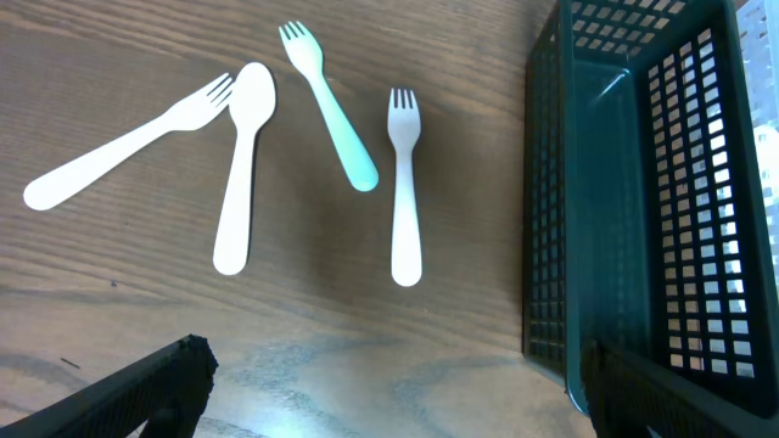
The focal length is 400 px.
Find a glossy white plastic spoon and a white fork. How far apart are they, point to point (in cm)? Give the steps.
Glossy white plastic spoon: at (252, 99), depth ≈ 30.4 cm
White fork: at (404, 123), depth ≈ 31.5 cm
Difference in the image plane ≈ 11.9 cm
Depth difference = 31.5 - 30.4 = 1.1 cm
Distance = √(difference in the image plane² + depth difference²) = √(11.9² + 1.1²) = 12.0 cm
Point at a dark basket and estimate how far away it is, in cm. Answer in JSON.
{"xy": [648, 268], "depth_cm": 31.0}
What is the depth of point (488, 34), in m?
0.35
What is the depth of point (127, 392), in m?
0.07
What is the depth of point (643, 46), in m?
0.33
